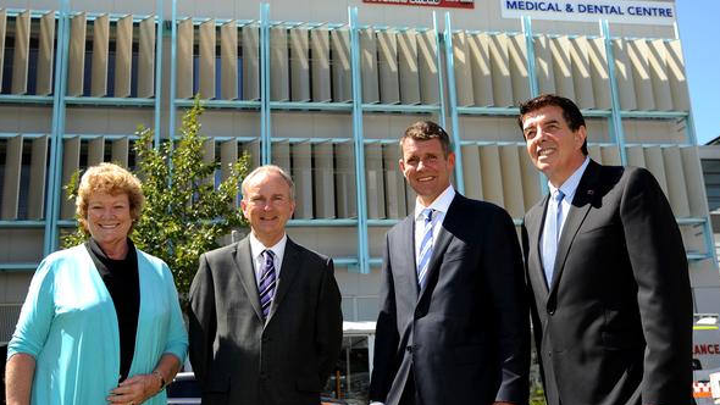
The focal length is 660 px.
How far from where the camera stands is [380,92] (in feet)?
70.7

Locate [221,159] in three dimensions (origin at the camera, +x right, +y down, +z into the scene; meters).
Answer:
(-4.18, -1.31, 20.09)

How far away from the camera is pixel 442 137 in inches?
145

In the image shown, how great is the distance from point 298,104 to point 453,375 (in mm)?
18215

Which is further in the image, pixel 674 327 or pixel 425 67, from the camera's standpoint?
pixel 425 67

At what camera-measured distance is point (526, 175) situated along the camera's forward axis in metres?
21.5

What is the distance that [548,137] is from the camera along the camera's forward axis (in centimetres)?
334

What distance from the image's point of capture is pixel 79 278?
3329mm

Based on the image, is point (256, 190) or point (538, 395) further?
point (538, 395)

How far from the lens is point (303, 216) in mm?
20210

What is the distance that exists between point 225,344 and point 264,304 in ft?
0.95

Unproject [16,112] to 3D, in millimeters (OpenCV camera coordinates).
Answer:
(-10219, -2669, 19936)

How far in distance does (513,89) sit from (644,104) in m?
4.80

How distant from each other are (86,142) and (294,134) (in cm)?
621

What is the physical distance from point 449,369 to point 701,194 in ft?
73.0

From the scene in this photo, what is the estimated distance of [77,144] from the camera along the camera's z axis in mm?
19361

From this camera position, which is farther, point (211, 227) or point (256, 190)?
point (211, 227)

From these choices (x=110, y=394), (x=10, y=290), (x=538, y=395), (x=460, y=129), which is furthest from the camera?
(x=460, y=129)

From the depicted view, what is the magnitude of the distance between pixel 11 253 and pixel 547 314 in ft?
63.0

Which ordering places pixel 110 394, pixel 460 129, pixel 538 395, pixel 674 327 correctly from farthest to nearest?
pixel 460 129 > pixel 538 395 > pixel 110 394 > pixel 674 327

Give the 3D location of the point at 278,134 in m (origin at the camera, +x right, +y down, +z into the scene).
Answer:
(-2.58, -2.16, 21.19)

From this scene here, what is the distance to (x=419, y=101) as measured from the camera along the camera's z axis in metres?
21.5

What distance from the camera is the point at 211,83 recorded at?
2060cm
